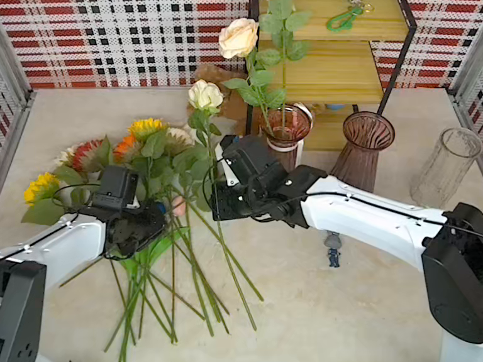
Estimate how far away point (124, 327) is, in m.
0.846
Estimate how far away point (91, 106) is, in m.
1.209
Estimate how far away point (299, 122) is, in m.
0.918
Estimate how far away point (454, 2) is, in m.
1.082
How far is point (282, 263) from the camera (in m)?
0.929
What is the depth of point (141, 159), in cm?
101.8
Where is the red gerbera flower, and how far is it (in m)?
(86, 157), 0.988 m
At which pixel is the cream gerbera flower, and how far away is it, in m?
(66, 156), 1.031 m
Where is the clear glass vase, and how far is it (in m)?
(455, 152), 0.867 m
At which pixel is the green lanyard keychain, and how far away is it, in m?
(341, 22), 0.874 m
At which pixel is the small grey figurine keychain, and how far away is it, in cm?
(333, 241), 94.8 cm
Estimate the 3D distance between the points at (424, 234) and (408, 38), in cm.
45.9
